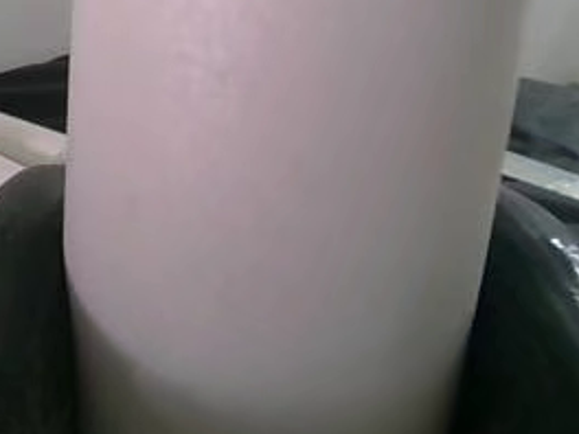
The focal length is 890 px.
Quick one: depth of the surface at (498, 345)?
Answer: ~7.2 cm.
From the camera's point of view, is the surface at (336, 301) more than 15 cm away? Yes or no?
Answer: No.
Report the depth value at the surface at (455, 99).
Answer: ~6.3 cm.
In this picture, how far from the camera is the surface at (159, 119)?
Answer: ~6.2 cm.
